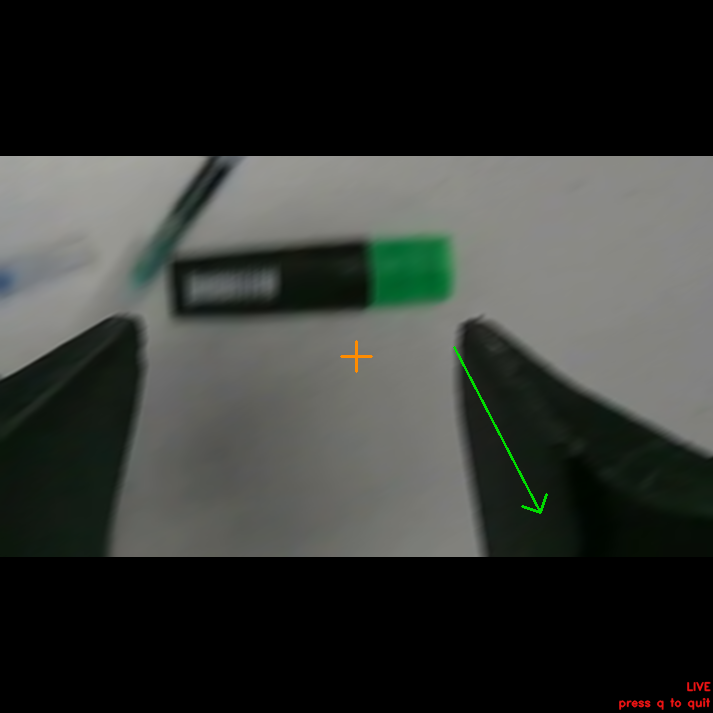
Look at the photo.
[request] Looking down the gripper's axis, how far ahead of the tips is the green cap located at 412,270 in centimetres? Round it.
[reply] 10cm or so.
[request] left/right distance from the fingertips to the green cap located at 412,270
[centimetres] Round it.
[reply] I'd say 4cm right.
